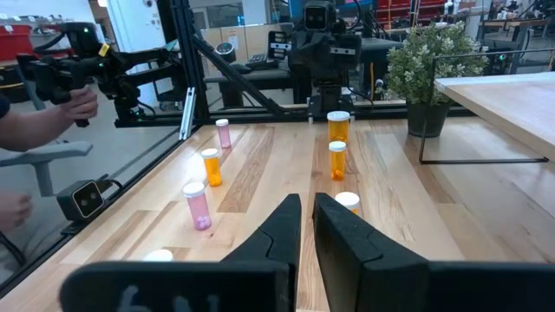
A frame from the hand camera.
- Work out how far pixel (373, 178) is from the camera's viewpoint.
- Around 467 millimeters
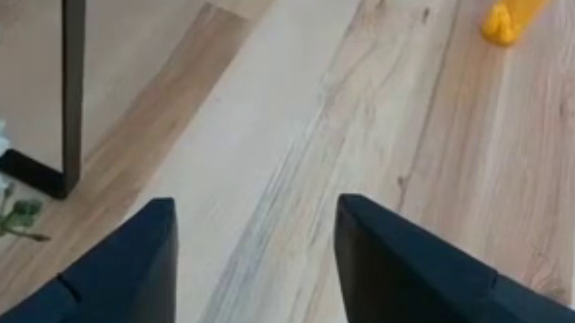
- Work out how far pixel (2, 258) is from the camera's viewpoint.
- Around 216 millimeters
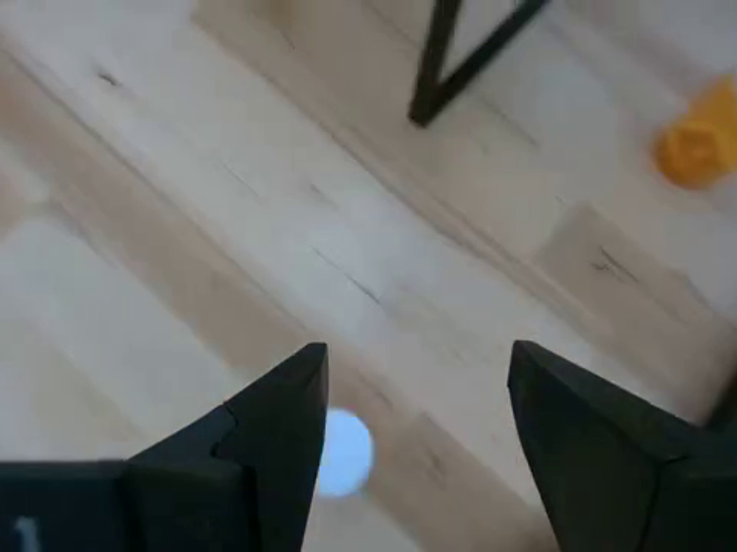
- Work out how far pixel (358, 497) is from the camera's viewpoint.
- Around 211 millimeters
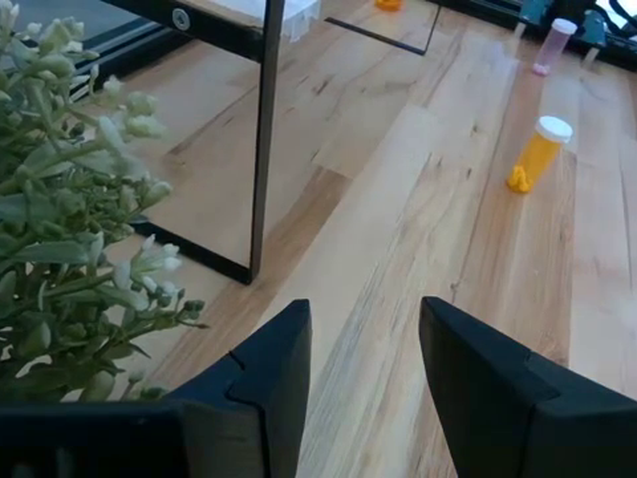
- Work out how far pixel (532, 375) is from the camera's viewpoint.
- Around 65 millimeters
